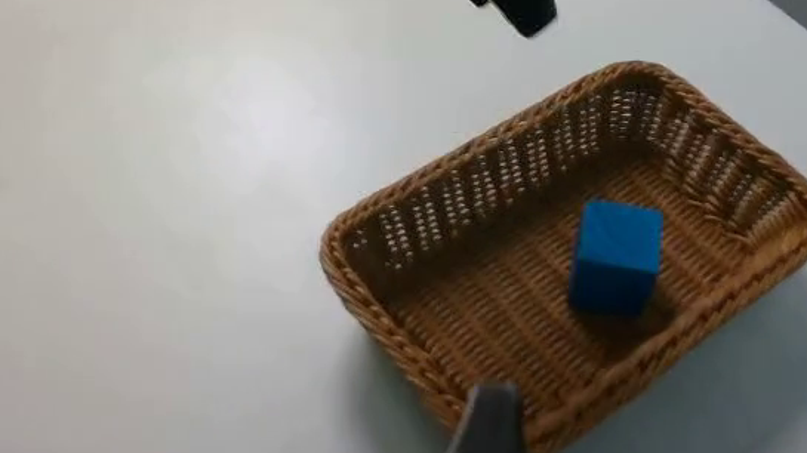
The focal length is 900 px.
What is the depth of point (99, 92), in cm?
69.0
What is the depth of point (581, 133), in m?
0.66
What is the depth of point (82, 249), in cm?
60.1
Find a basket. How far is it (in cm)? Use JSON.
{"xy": [449, 264], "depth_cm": 60.3}
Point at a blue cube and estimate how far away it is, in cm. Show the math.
Location: (616, 259)
Edge pixels: (608, 312), (626, 204)
Size in pixels = sqrt((626 - 608)^2 + (312 - 204)^2) = 109 px
True size ≈ 7.1 cm
Depth = focal length * true size / size in pixels = 900 * 7.1 / 109 = 58.6 cm
